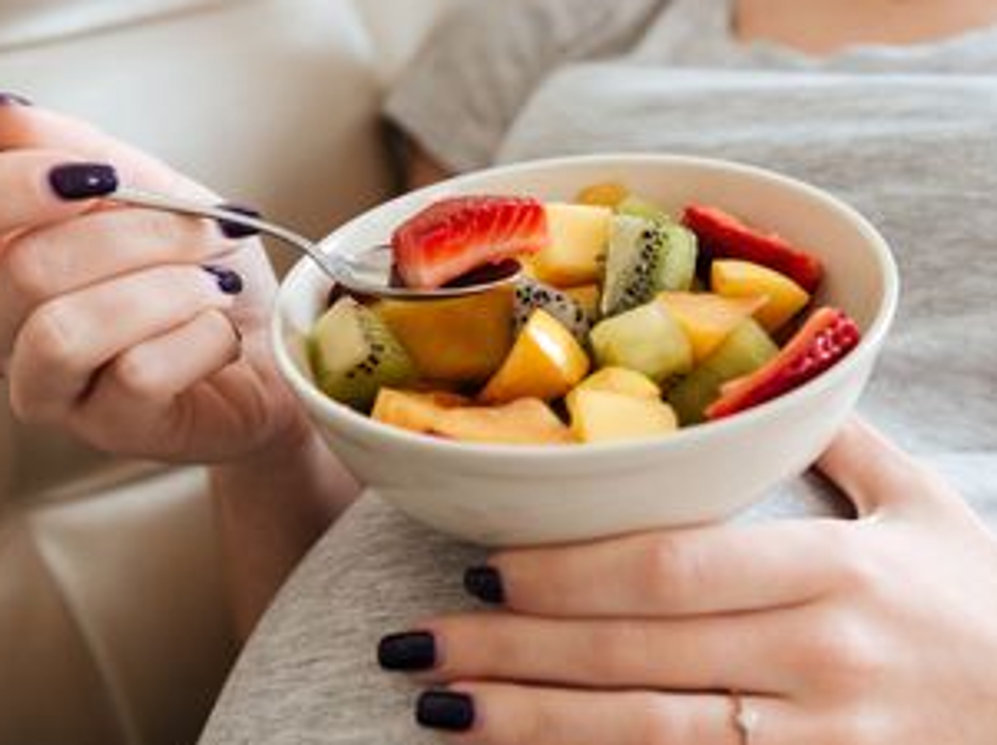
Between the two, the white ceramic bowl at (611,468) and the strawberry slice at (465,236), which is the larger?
The white ceramic bowl is the bigger object.
